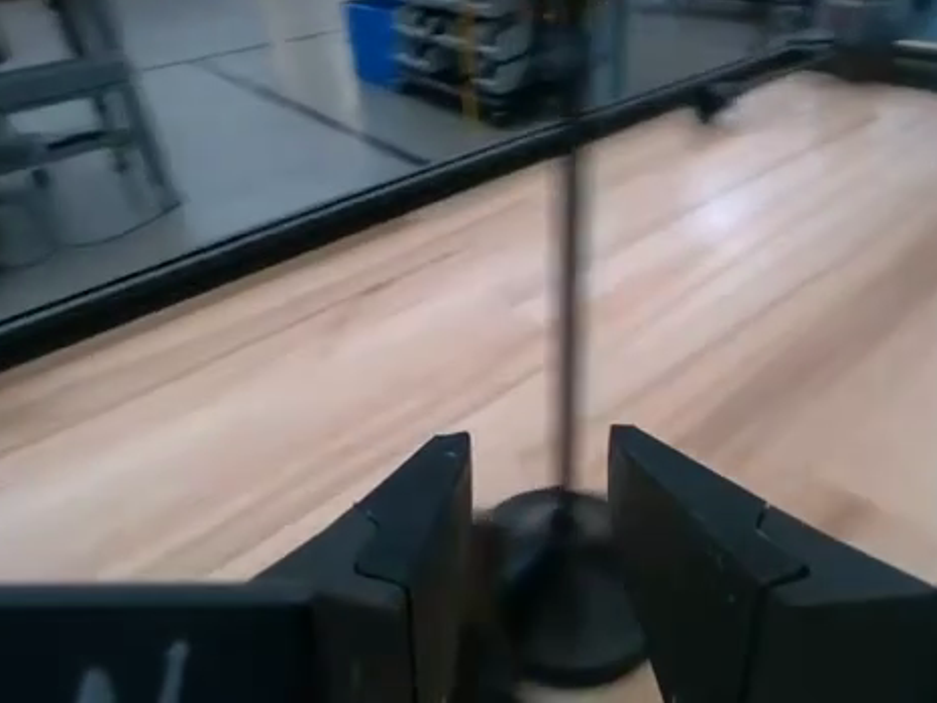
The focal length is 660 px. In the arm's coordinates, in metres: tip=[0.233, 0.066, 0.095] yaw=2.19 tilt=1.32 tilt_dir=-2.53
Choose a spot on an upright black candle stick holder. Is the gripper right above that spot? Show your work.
Upright black candle stick holder: pixel (564, 552)
Spot straight below the gripper: below the image
Gap right in the image ≈ 0.018 m
Gap up in the image ≈ 0.057 m
Image right, in the arm's axes = (cos(yaw), sin(yaw)) = (cos(2.19), sin(2.19)) = (-0.580, 0.814)
Image up, in the arm's axes = (-sin(yaw), cos(yaw)) = (-0.814, -0.580)
Move = gap right * image right + gap up * image up = 0.018 * (-0.580, 0.814) + 0.057 * (-0.814, -0.580) = (-0.057, -0.018) m
Target = tip + move = (0.233, 0.066) + (-0.057, -0.018) = (0.176, 0.048) m
Length of the move = sqrt((-0.057)^2 + (-0.018)^2) = 0.060 m
Lined up (within 0.02 m)? 0.060 >= 0.02, so no
